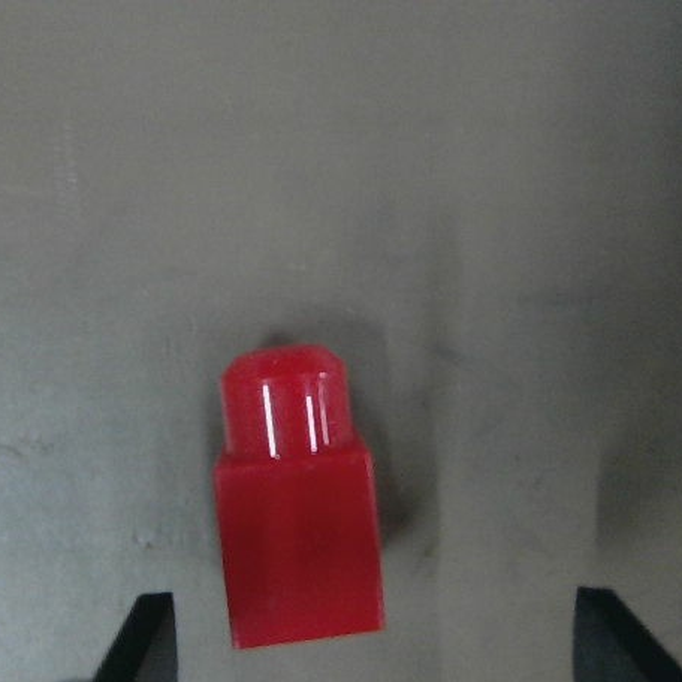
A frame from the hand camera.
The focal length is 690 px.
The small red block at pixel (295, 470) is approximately 3.0 cm in width.
